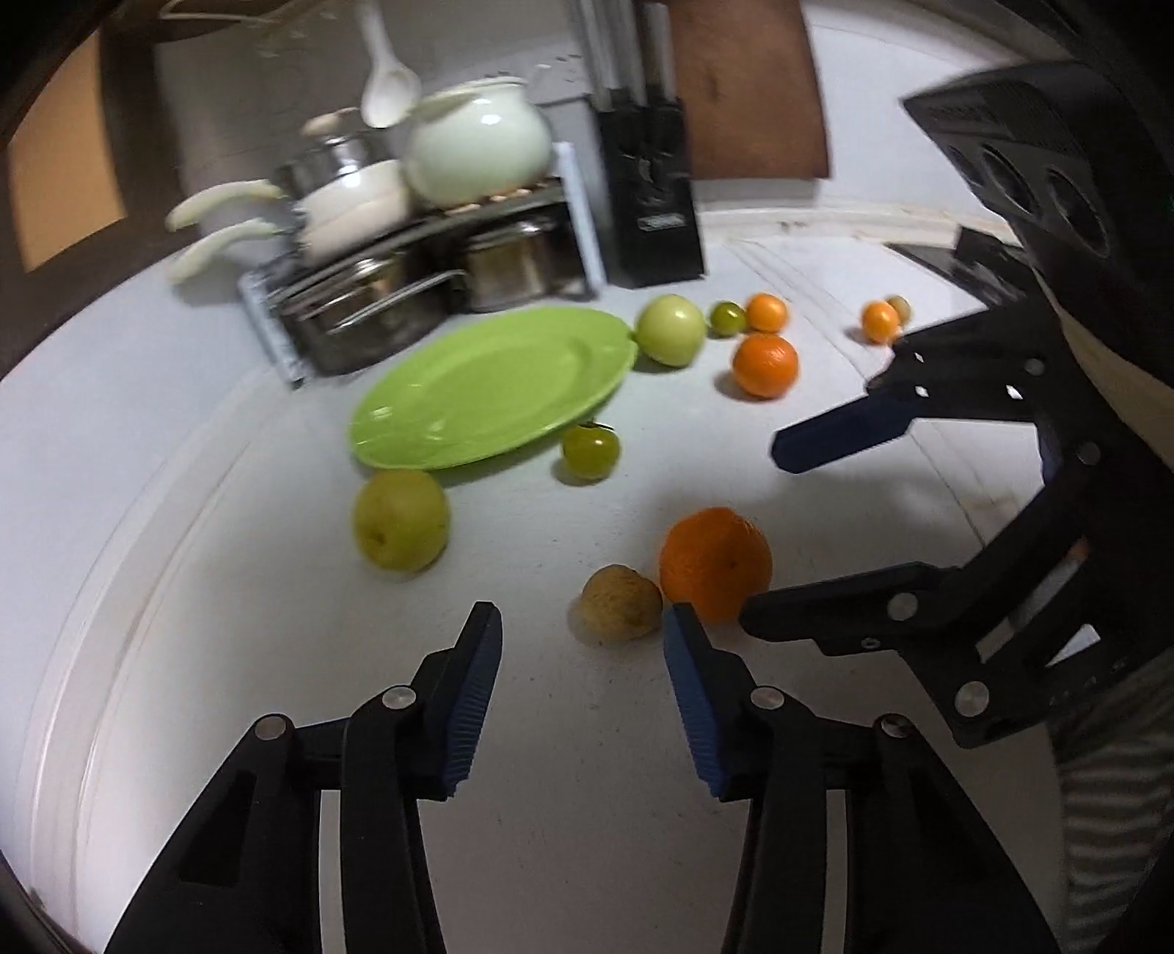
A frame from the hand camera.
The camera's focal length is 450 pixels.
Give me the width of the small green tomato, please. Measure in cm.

2.9 cm.

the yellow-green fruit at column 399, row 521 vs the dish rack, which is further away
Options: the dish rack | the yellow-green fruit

the dish rack

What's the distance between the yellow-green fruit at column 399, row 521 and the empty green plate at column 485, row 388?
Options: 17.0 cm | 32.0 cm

17.0 cm

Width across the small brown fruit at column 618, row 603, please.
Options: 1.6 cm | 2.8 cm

2.8 cm

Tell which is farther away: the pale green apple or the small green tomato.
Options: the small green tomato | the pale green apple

the pale green apple

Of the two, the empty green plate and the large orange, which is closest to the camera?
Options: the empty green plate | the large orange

the large orange

